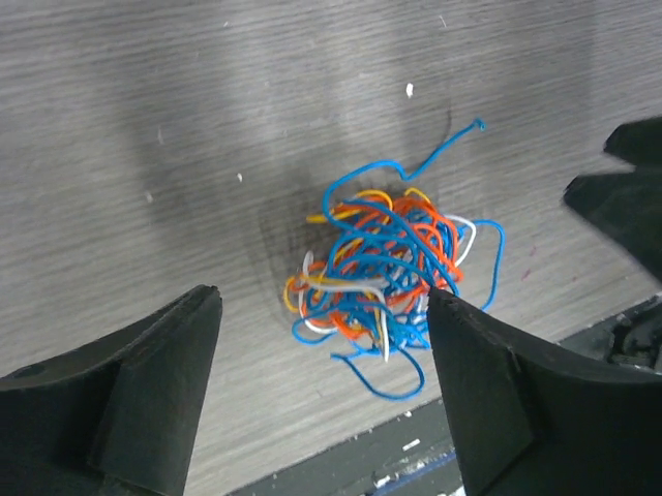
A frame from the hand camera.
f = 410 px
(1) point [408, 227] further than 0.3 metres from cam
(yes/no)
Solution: No
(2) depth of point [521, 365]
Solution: 0.081 metres or so.
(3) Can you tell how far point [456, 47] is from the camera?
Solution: Close to 0.172 metres.
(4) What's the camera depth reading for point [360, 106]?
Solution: 0.167 metres, roughly.
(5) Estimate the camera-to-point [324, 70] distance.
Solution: Roughly 0.156 metres.
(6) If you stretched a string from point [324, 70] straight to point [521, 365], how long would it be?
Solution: roughly 0.126 metres
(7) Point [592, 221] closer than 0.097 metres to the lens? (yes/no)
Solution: No
